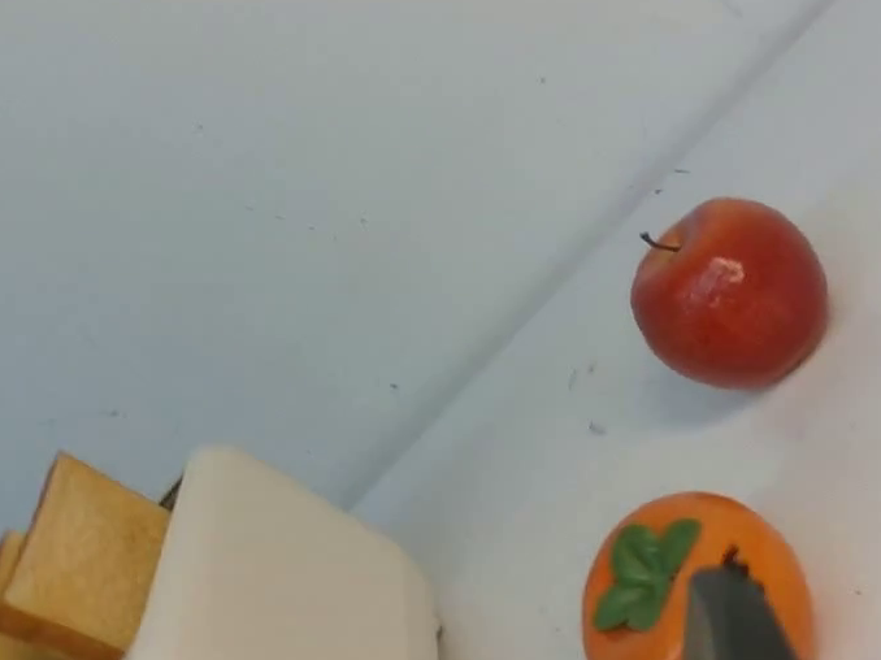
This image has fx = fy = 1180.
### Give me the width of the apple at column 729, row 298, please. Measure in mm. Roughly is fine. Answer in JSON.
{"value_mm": 78}

